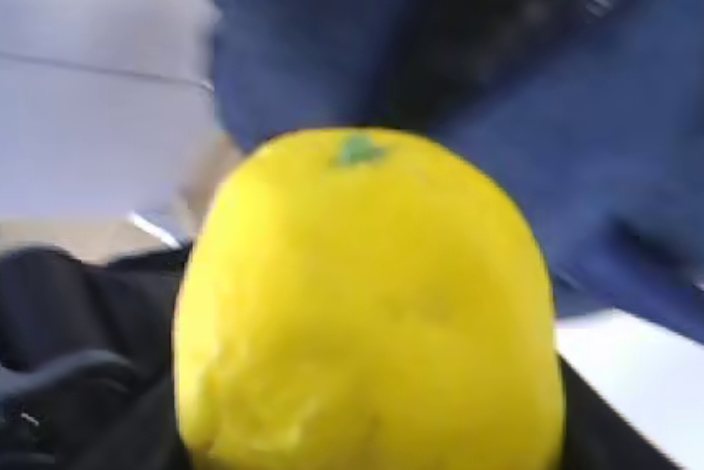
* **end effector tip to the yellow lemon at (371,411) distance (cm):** 4.1
